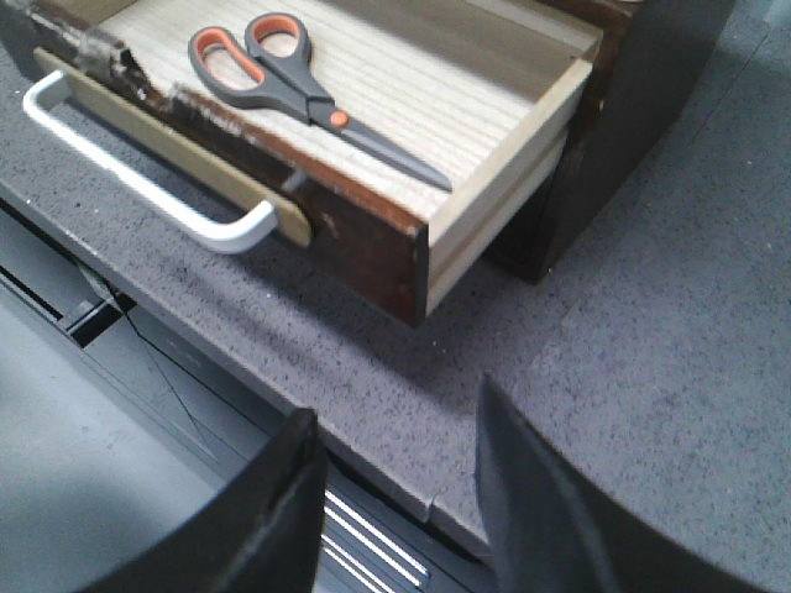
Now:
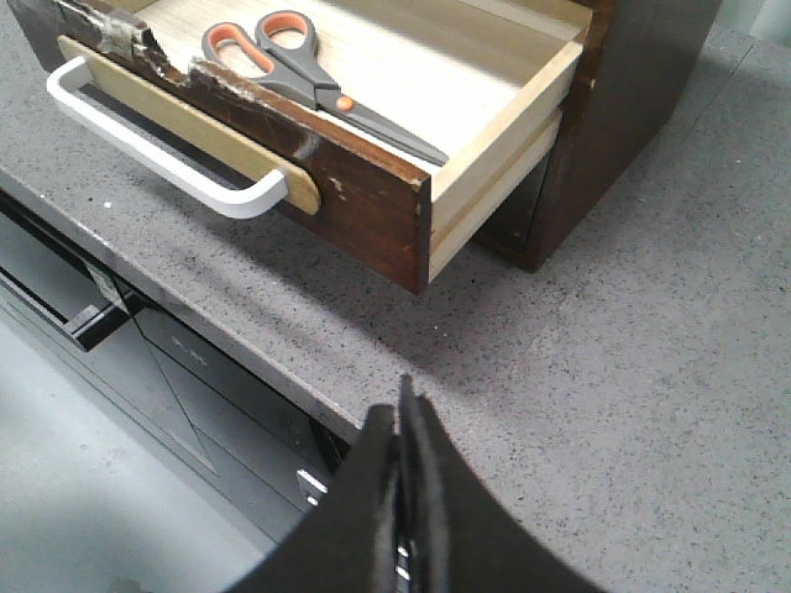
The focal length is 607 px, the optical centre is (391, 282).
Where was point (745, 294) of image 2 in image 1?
[753, 307]
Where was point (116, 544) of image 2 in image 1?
[119, 524]
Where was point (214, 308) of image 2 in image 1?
[206, 322]
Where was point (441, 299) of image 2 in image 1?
[440, 313]
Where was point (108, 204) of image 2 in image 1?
[96, 210]
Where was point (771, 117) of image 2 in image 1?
[784, 113]
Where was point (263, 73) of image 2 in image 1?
[254, 83]
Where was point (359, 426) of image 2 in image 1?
[354, 448]
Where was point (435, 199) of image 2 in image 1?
[433, 243]
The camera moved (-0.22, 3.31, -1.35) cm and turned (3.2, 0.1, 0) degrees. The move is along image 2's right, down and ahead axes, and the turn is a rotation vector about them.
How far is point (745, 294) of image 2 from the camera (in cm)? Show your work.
Same point in image 1: (753, 307)
Lens distortion: small
Without the rotation = (753, 307) rotated by (-3.2, -0.1, 0) degrees = (753, 341)
Shift in y = 341 - 294 = 47 px
Pixels from centre = 341 - 282 = 59 px
Depth = (focal length * move down - pixels from centre * move ahead) / shift = (607 * 3.31 - 59 * (-1.35)) / 47 = (2009.17 - (-79.65)) / 47 = 2088.82 / 47 = 44.4 cm
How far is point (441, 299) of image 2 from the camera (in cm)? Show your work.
Same point in image 1: (440, 313)
Lens distortion: small
Without the rotation = (440, 313) rotated by (-3.2, -0.1, 0) degrees = (439, 347)
Shift in y = 347 - 299 = 48 px
Pixels from centre = 347 - 282 = 65 px
Depth = (focal length * move down - pixels from centre * move ahead) / shift = (607 * 3.31 - 65 * (-1.35)) / 48 = (2009.17 - (-87.75)) / 48 = 2096.92 / 48 = 43.7 cm
